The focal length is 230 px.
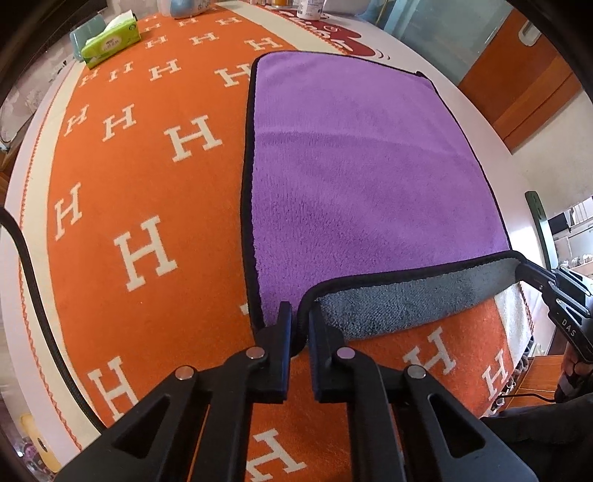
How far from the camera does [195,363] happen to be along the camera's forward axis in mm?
126

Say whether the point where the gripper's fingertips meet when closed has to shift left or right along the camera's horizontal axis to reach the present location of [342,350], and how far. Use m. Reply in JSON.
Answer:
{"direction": "right", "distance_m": 0.017}

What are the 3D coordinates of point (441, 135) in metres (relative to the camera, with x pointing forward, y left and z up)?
(0.213, -0.182, 0.143)

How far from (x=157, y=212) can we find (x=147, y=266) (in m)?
0.042

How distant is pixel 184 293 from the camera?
0.452 feet

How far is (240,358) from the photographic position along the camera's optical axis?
70 mm

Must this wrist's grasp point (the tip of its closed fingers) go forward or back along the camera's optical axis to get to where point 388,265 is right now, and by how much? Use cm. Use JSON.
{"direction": "forward", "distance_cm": 2.5}

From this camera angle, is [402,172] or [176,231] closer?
[176,231]

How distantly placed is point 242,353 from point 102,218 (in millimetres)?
173

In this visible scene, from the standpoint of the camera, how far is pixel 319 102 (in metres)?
0.193

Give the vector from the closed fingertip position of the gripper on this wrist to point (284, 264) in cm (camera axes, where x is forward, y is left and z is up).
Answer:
(1.6, 0.6, 2.6)

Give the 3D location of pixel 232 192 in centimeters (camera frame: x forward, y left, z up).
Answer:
(16.1, 4.6, 4.4)

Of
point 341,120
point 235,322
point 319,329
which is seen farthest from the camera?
point 341,120

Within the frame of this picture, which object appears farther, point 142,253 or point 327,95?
point 327,95

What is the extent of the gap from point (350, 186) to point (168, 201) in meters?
0.141

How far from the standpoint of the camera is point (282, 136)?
175 millimetres

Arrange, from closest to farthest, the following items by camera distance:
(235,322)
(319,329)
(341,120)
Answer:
(319,329) → (235,322) → (341,120)

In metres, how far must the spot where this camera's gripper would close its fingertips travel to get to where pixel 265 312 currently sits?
0.020

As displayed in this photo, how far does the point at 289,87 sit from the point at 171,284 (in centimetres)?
21.7

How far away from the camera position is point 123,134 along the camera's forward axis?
16.4cm

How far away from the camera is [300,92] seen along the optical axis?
19.4 centimetres

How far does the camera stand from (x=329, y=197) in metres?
0.164

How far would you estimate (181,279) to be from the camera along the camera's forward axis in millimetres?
140

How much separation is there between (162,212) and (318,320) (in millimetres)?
137

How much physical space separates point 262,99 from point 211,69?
0.108 metres

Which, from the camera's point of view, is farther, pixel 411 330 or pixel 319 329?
pixel 411 330

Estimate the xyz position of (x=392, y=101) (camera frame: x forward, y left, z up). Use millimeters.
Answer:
(214, -118, 181)
